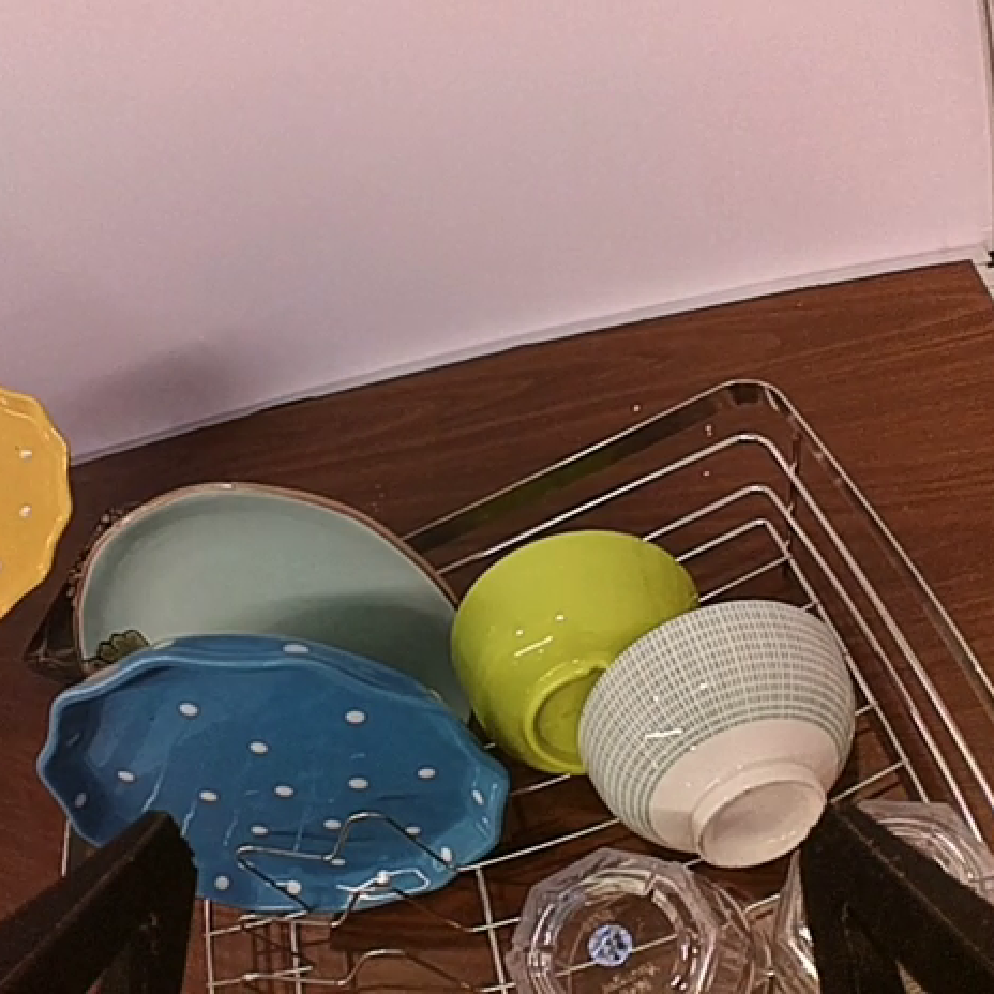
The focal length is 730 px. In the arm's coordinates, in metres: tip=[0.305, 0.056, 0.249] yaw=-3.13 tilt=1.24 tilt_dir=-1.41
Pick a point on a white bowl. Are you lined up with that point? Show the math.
White bowl: pixel (718, 727)
Going straight down, the gripper lands at: (676, 953)
Offset right in the image ≈ 0.022 m
Offset up in the image ≈ 0.072 m
Image right, in the arm's axes = (cos(yaw), sin(yaw)) = (cos(-3.13), sin(-3.13)) = (-1.000, -0.012)
Image up, in the arm's axes = (-sin(yaw), cos(yaw)) = (0.012, -1.000)
Move = offset right · image right + offset up · image up = 0.022 · (-1.000, -0.012) + 0.072 · (0.012, -1.000) = (-0.021, -0.072) m
Target = tip + move = (0.305, 0.056) + (-0.021, -0.072) = (0.284, -0.016) m
Length of the move = √((-0.021)² + (-0.072)²) = 0.075 m
Lined up (within 0.02 m)? 0.075 ≥ 0.02, so no
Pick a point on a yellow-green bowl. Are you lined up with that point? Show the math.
Yellow-green bowl: pixel (543, 624)
Going straight down, the gripper lands at: (676, 953)
Offset right in the image ≈ -0.034 m
Offset up in the image ≈ 0.125 m
Image right, in the arm's axes = (cos(yaw), sin(yaw)) = (cos(-3.13), sin(-3.13)) = (-1.000, -0.012)
Image up, in the arm's axes = (-sin(yaw), cos(yaw)) = (0.012, -1.000)
Move = offset right · image right + offset up · image up = -0.034 · (-1.000, -0.012) + 0.125 · (0.012, -1.000) = (0.036, -0.125) m
Target = tip + move = (0.305, 0.056) + (0.036, -0.125) = (0.341, -0.069) m
Length of the move = √(0.036² + (-0.125)²) = 0.130 m
Lined up (within 0.02 m)? 0.130 ≥ 0.02, so no
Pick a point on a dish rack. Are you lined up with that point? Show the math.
Dish rack: pixel (723, 478)
Going straight down, the gripper lands at: (676, 953)
Offset right in the image ≈ 0.048 m
Offset up in the image ≈ 0.270 m
Image right, in the arm's axes = (cos(yaw), sin(yaw)) = (cos(-3.13), sin(-3.13)) = (-1.000, -0.012)
Image up, in the arm's axes = (-sin(yaw), cos(yaw)) = (0.012, -1.000)
Move = offset right · image right + offset up · image up = 0.048 · (-1.000, -0.012) + 0.270 · (0.012, -1.000) = (-0.045, -0.271) m
Target = tip + move = (0.305, 0.056) + (-0.045, -0.271) = (0.260, -0.215) m
Length of the move = √((-0.045)² + (-0.271)²) = 0.275 m
Lined up (within 0.02 m)? 0.275 ≥ 0.02, so no
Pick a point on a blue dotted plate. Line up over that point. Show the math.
Blue dotted plate: pixel (279, 748)
Going straight down, the gripper lands at: (676, 953)
Offset right in the image ≈ -0.140 m
Offset up in the image ≈ 0.087 m
Image right, in the arm's axes = (cos(yaw), sin(yaw)) = (cos(-3.13), sin(-3.13)) = (-1.000, -0.012)
Image up, in the arm's axes = (-sin(yaw), cos(yaw)) = (0.012, -1.000)
Move = offset right · image right + offset up · image up = -0.140 · (-1.000, -0.012) + 0.087 · (0.012, -1.000) = (0.141, -0.085) m
Target = tip + move = (0.305, 0.056) + (0.141, -0.085) = (0.446, -0.029) m
Length of the move = √(0.141² + (-0.085)²) = 0.165 m
Lined up already (within 0.02 m)? 0.165 ≥ 0.02, so no
